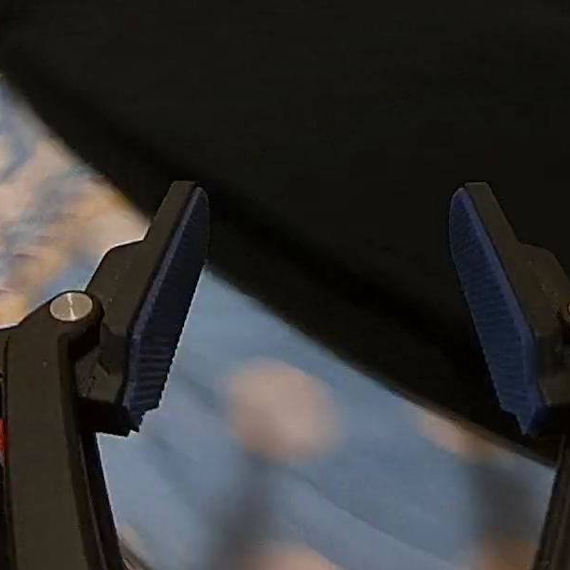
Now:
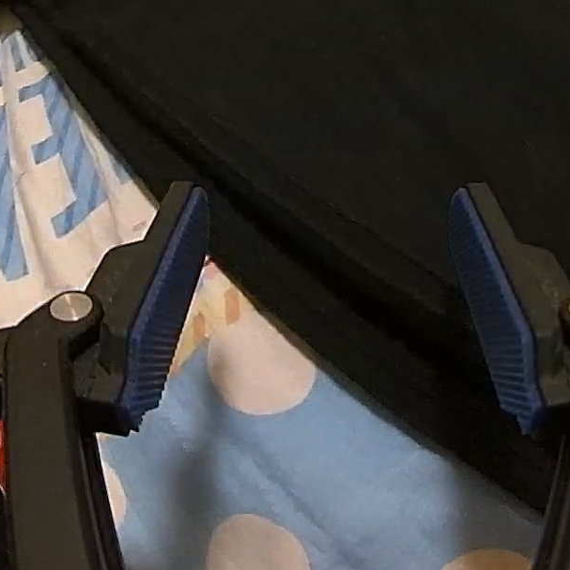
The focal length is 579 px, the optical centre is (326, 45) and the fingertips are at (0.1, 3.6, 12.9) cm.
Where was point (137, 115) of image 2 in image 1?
[97, 126]
